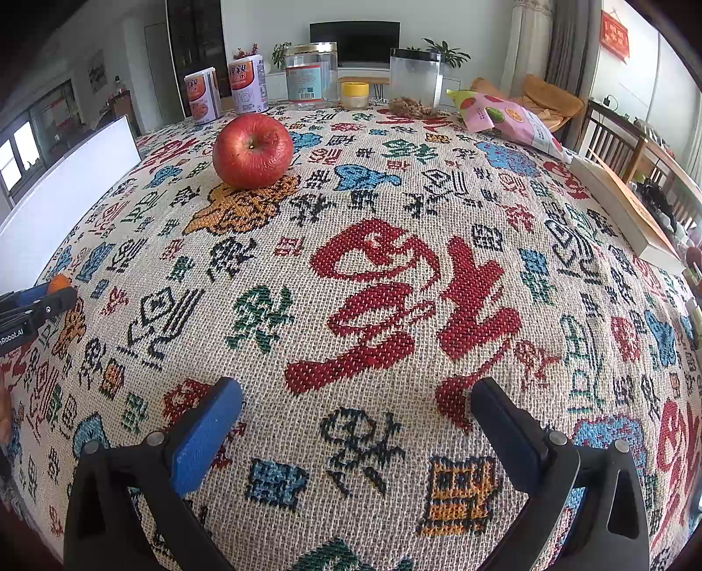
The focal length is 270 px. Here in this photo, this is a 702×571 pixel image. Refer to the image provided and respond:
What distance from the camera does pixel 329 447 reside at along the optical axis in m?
0.095

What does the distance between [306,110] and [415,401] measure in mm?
454

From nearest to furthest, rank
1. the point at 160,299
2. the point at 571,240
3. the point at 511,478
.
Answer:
the point at 511,478 → the point at 160,299 → the point at 571,240

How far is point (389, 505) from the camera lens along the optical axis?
0.265 feet

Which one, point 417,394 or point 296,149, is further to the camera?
point 296,149

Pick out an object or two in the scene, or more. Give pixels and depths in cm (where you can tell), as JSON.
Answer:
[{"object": "snack bag", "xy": [505, 119], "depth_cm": 27.4}, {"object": "book", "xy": [628, 211]}, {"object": "apple", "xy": [252, 150], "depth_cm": 17.1}]

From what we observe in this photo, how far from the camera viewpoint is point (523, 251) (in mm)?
161

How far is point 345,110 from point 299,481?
0.472 m

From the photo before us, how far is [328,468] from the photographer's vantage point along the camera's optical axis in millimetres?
90

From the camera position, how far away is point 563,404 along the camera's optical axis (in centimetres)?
9.8

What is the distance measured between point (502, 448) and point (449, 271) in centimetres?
10.2

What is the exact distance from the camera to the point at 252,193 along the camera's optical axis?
0.657 feet

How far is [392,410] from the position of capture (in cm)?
10.4

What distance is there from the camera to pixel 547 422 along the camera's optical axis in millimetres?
94

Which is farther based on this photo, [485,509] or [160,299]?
[160,299]

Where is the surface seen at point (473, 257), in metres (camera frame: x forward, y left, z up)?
(0.156, -0.074, 0.028)

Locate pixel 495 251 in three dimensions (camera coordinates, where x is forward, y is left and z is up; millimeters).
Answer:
(160, -93, 34)

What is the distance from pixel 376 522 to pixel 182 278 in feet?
0.556
